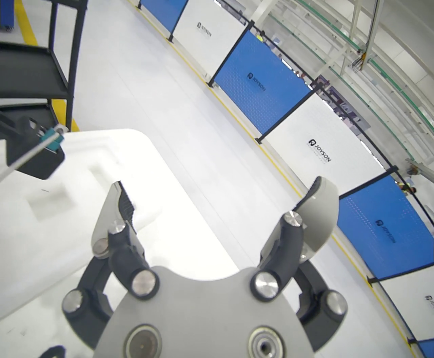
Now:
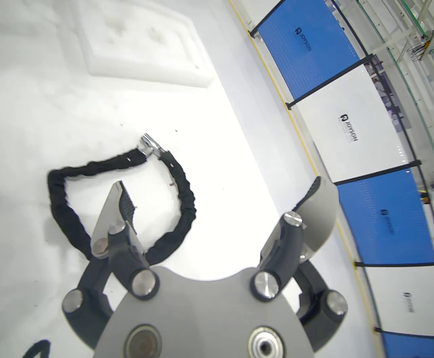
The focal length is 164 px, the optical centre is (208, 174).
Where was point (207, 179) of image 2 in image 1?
out of view
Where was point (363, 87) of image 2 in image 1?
[321, 113]
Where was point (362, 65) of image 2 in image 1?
[314, 94]
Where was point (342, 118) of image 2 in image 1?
[311, 143]
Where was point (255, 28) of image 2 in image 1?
[212, 79]
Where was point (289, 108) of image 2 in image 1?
[260, 142]
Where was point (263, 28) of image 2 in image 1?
[219, 78]
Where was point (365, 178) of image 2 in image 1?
[350, 193]
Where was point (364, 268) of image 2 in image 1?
[379, 283]
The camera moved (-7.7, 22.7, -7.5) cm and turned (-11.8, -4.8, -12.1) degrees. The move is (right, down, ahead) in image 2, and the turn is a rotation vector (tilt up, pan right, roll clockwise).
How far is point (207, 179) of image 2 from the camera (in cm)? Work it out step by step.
Match in image 1: out of view, so can't triangulate
Estimated depth ≈ 37.5 cm
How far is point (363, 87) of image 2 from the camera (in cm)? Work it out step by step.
Match in image 1: (321, 113)
Lens distortion: too large to triangulate
Estimated depth ≈ 195.6 cm
